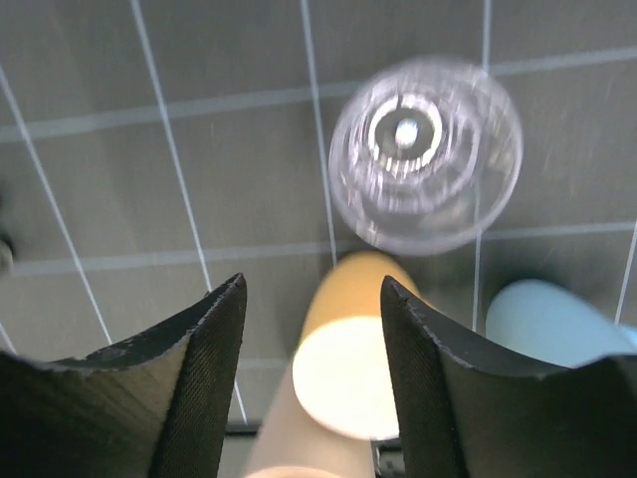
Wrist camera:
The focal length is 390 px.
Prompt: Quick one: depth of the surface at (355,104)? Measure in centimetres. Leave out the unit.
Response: 24.9

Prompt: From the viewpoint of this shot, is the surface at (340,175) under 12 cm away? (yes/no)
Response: No.

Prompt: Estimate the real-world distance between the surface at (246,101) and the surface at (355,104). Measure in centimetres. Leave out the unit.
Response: 7.2

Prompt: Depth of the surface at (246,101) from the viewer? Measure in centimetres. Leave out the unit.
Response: 25.7

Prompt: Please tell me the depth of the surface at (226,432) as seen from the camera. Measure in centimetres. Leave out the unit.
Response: 38.7

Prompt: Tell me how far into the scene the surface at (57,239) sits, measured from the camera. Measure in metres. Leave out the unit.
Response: 0.314

